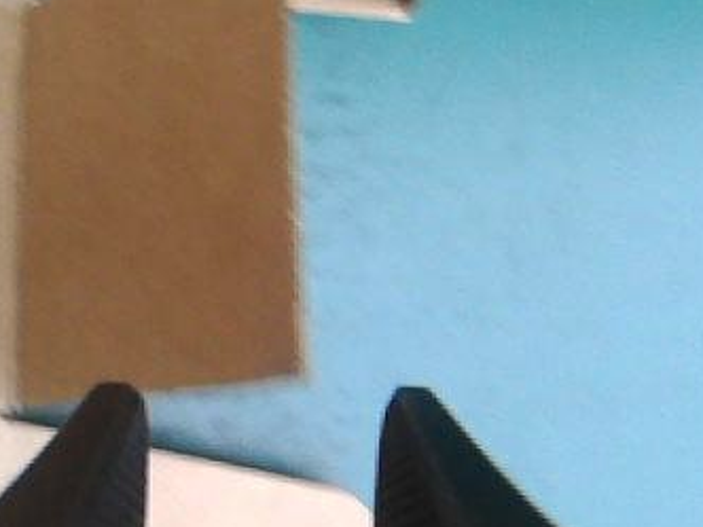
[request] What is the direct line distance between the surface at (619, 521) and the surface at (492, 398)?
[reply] 6.5 centimeters.
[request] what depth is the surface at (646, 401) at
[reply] 35.0 centimeters.
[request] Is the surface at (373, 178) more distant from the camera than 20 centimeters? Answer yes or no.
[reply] Yes.
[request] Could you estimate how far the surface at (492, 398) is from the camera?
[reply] 31.9 centimeters.
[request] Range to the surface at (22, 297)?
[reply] 24.3 centimeters.
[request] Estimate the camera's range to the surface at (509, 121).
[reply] 31.8 centimeters.
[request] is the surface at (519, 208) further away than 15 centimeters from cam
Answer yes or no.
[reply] Yes.
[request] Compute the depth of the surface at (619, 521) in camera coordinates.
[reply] 34.7 centimeters.
